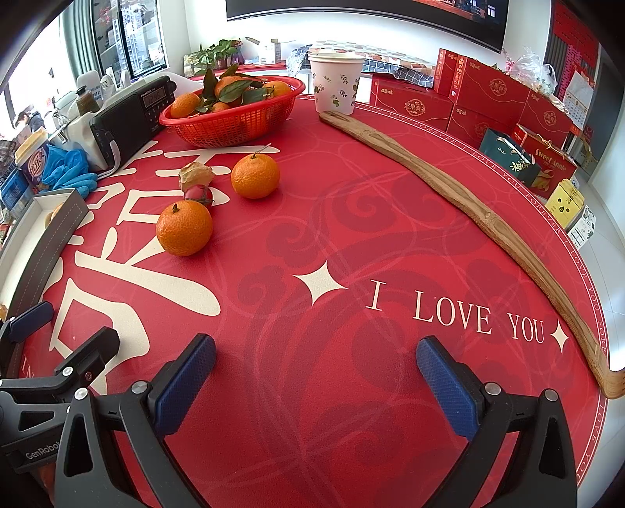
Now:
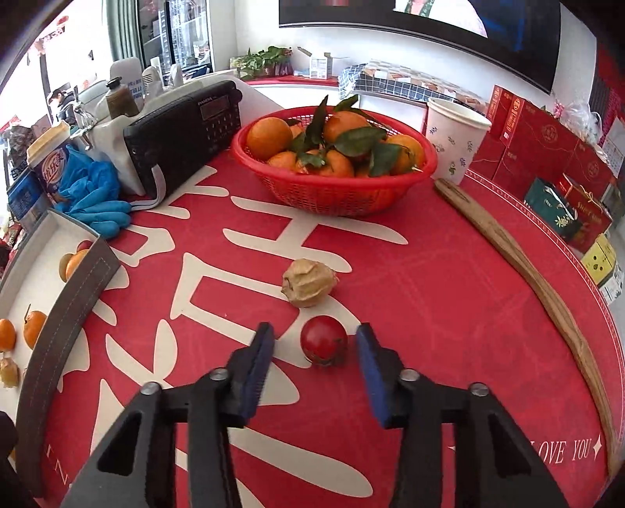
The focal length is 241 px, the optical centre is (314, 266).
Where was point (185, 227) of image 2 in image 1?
[132, 177]
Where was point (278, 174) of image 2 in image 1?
[179, 121]
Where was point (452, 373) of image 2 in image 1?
[299, 220]
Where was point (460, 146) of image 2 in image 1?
[336, 81]
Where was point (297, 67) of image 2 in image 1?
[247, 56]
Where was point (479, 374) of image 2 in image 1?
[328, 220]
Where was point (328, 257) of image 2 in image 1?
[216, 168]
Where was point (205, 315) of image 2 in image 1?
[136, 216]
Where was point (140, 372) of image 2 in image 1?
[93, 261]
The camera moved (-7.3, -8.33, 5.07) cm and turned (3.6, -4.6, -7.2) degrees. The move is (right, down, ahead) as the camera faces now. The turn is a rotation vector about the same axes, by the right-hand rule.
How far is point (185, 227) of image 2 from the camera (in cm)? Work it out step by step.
In image 1: (132, 177)
Lens distortion: too large to triangulate
Estimated depth: about 18.2 cm
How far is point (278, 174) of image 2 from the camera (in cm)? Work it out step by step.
In image 1: (179, 121)
Lens distortion: too large to triangulate
Estimated depth: about 13.5 cm
